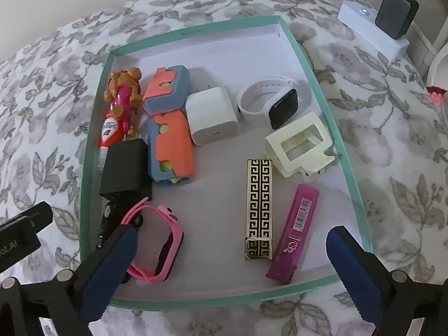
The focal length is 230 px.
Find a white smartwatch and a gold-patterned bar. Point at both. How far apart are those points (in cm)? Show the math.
White smartwatch: pixel (278, 103), depth ≈ 19.0 cm
Gold-patterned bar: pixel (259, 206), depth ≈ 17.3 cm
Offset in the image plane ≈ 8.6 cm
Depth offset = 19.0 − 17.3 = 1.7 cm
Straight-line distance = √(offset in the image plane² + depth offset²) = √(8.6² + 1.7²) = 8.8 cm
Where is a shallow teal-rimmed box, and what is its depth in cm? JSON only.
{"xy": [345, 165], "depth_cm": 17.3}
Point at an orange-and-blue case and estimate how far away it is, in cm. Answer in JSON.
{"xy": [169, 127], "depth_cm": 20.3}
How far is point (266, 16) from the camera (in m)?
0.25
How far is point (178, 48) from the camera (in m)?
0.28
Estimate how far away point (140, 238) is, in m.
0.19
